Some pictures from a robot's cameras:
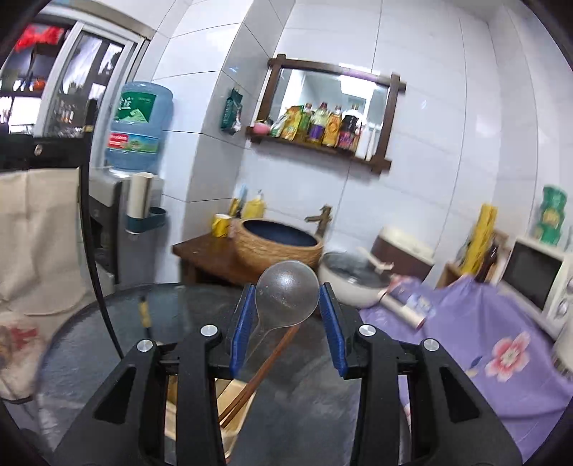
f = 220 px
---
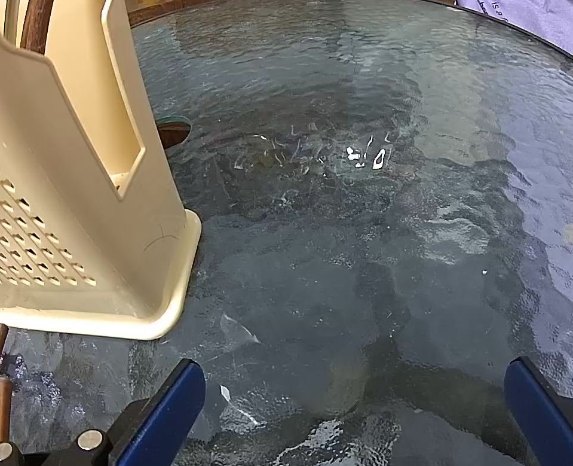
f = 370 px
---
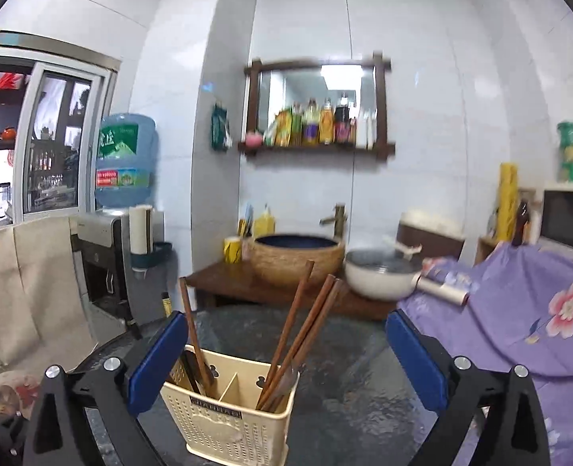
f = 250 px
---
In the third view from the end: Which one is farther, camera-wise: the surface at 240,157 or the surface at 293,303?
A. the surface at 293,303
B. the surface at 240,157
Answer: B.
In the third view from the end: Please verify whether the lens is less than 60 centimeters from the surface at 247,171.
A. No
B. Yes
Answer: A.
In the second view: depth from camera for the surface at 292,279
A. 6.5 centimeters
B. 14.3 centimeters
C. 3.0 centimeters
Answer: B.
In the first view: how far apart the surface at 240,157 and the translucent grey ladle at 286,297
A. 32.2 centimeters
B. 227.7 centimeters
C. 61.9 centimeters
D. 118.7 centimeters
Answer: D.
